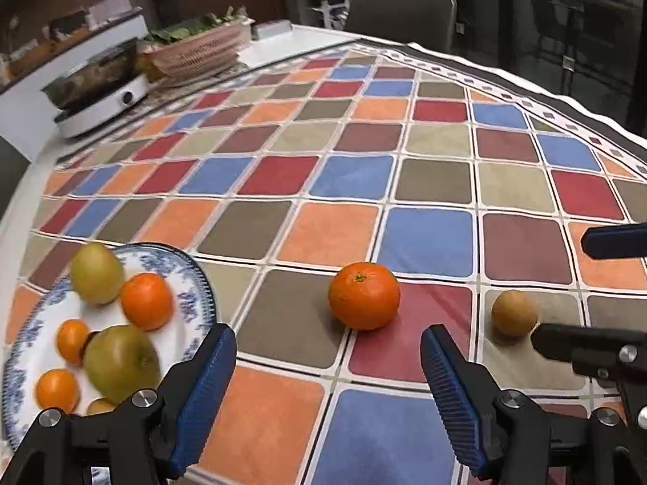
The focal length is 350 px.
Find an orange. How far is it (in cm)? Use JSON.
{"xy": [365, 294], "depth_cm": 18.6}
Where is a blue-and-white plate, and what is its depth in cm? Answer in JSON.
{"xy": [143, 253], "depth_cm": 26.8}
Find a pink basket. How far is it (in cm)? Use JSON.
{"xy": [210, 52], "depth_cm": 62.6}
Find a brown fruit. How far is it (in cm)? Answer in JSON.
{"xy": [514, 312], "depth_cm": 17.0}
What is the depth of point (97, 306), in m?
0.24
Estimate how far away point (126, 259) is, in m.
0.27
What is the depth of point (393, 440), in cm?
15.4
